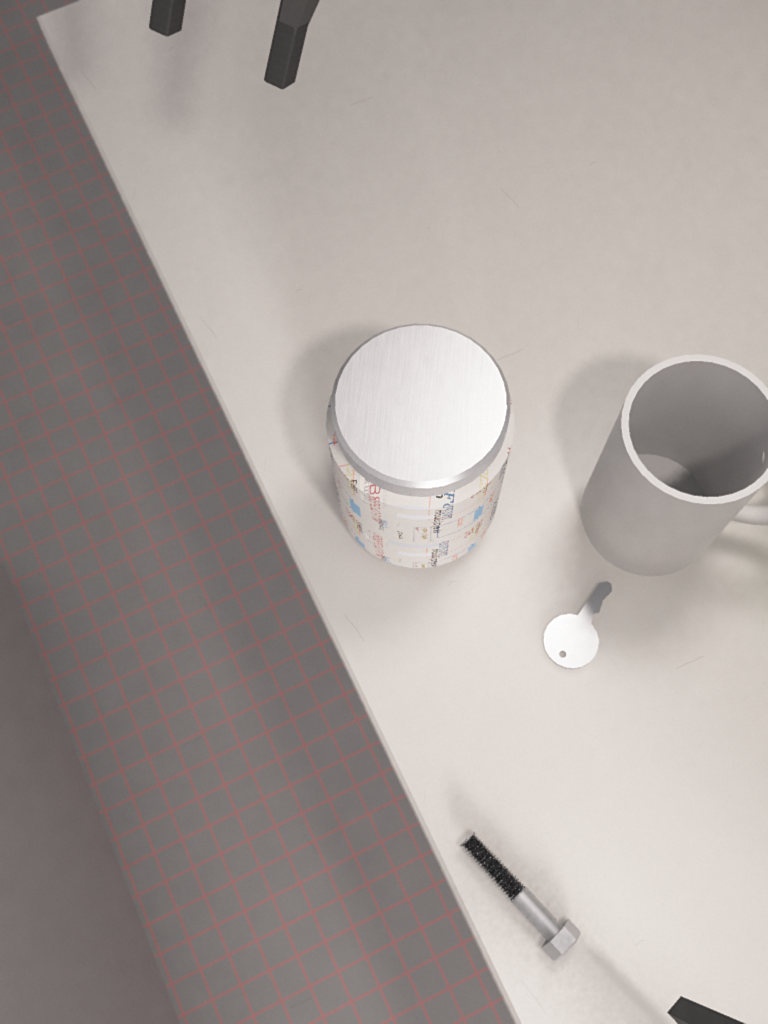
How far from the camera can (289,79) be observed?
0.370 m

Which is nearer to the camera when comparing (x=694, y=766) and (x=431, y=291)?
(x=694, y=766)

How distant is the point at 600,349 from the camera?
1.933ft

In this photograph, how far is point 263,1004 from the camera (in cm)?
123.9

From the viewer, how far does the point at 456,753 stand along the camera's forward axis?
20.49 inches

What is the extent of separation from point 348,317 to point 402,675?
0.665 ft

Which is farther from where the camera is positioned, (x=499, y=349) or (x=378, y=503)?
(x=499, y=349)

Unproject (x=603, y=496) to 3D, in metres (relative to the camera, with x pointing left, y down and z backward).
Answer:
(-0.103, -0.007, -0.504)

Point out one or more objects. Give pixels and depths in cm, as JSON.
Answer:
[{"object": "key", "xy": [576, 633], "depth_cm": 53.5}, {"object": "bolt", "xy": [525, 901], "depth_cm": 48.6}]

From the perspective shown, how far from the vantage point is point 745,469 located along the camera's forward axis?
0.495 meters

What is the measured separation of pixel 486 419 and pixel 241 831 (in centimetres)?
97.6

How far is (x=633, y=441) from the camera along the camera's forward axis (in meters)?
0.544

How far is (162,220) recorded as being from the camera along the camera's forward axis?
0.622 m

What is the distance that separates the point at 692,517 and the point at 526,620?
11.5 centimetres

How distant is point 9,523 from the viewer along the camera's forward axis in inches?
56.52

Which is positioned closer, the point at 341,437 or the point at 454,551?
the point at 341,437

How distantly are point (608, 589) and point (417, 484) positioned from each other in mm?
150

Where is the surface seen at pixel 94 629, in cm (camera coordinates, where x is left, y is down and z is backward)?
(37.4, 15.2, -138.6)
